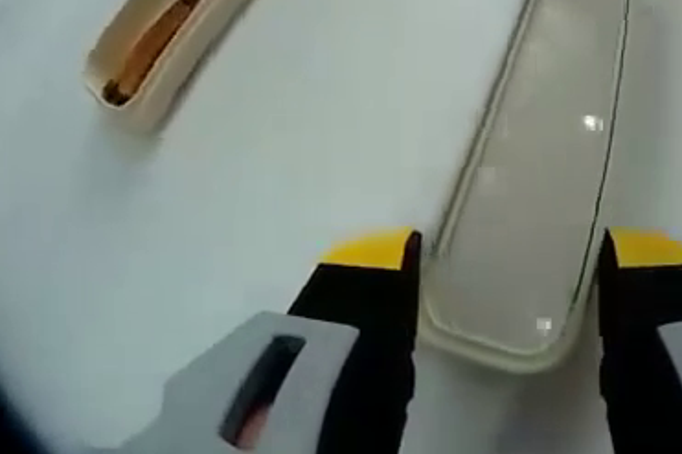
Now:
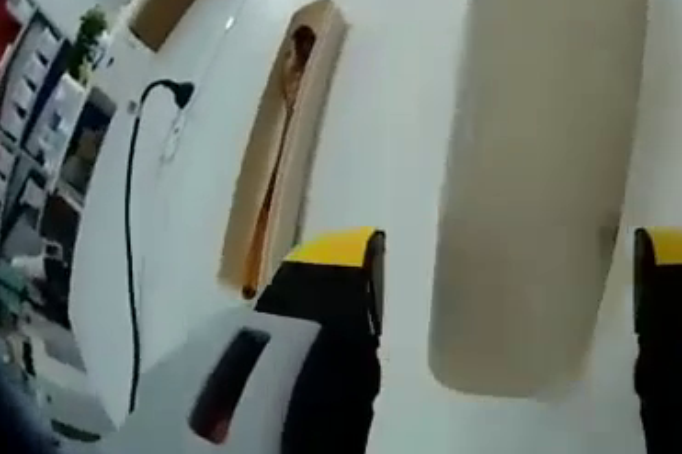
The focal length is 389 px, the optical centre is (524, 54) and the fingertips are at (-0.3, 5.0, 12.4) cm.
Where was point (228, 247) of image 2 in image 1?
[118, 25]
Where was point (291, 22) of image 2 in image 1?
out of view
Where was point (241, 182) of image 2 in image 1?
out of view
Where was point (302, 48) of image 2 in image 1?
out of view
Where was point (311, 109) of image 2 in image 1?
out of view
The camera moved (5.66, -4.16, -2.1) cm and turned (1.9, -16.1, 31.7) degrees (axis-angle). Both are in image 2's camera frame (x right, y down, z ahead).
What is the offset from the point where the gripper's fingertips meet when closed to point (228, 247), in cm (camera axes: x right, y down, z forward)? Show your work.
Same point in image 1: (118, 25)
Lens distortion: large, but it has little effect on this depth
With the camera's turn undone = (118, 25) rotated by (-1.9, 16.1, -31.7) degrees = (330, 192)
Shift in x = 330 − 228 = 102 px
Pixels from centre = 330 − 524 = -194 px
Depth = (focal length × move right − pixels from centre × move ahead) / shift = (389 × 5.66 − (-194) × (-2.1)) / 102 = (2201.74 − 407.4) / 102 = 1794.34 / 102 = 17.6 cm
Right of the camera ≈ -19.4 cm
Down from the camera ≈ 12.7 cm
From the fingertips = (right, down, depth) − fingertips = (-19.4, 12.7, 17.6) − (-0.3, 5.0, 12.4) = (-19.1, 7.7, 5.2) cm
Would the fingertips close on that exact spot? no
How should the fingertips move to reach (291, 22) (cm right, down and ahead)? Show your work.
Same point in image 1: out of view, so can't triangulate
Depth ≈ 28.5 cm
Right of the camera ≈ -19.7 cm
Down from the camera ≈ -2.7 cm
From the fingertips = (right, down, depth) − fingertips = (-19.7, -2.7, 28.5) − (-0.3, 5.0, 12.4) = (-19.4, -7.7, 16.1) cm
Would the fingertips close on that exact spot? no
